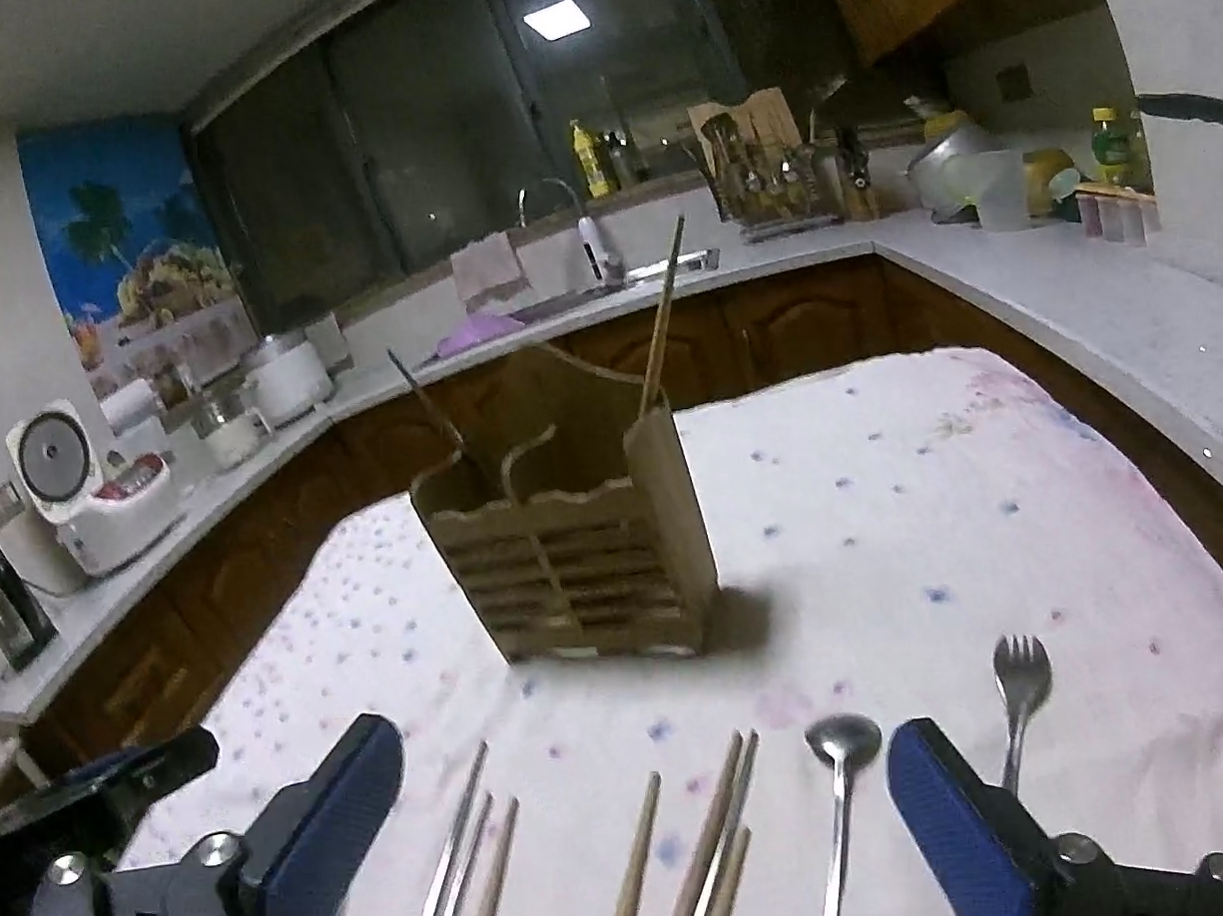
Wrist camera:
Would a person carrying the slatted wooden holder seen at (586, 552) over to the fork seen at (1018, 661) have to move it toward the right or the left side of the photo?
Right.
Vertically in the frame, which direction is the slatted wooden holder seen at (586, 552) from the spoon seen at (847, 741): down or up?
Up.
To get to the slatted wooden holder seen at (586, 552) in this view, which way must the spoon seen at (847, 741) slide, left or right?
Left.
Based on the photo, is the slatted wooden holder seen at (586, 552) narrow enough to grip with fingers that open to 100 millimeters?
No.
